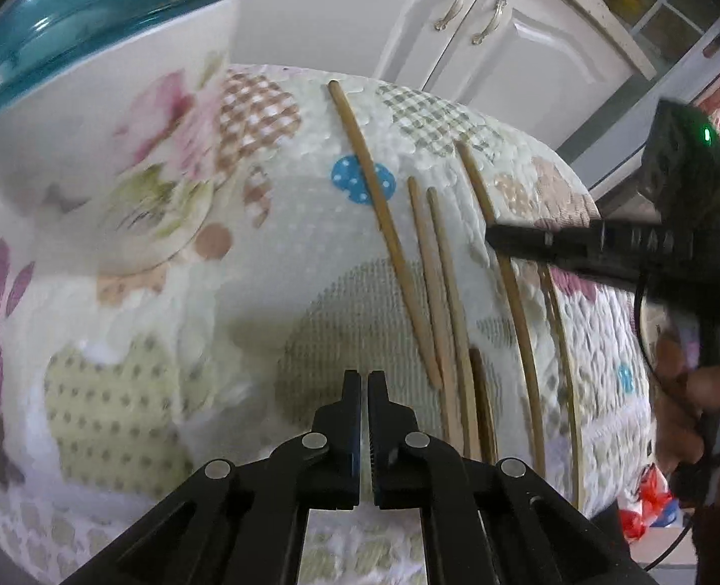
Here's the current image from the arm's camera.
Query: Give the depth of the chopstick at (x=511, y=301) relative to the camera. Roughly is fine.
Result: Around 18 centimeters.
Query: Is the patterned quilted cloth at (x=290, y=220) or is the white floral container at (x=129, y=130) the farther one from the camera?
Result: The patterned quilted cloth, it's more distant.
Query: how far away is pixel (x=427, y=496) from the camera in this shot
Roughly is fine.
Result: Approximately 6 centimeters.
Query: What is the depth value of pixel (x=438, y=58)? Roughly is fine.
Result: 39 centimeters.
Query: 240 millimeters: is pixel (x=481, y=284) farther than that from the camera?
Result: no
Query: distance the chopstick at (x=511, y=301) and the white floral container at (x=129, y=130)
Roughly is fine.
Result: About 21 centimeters, straight-line.
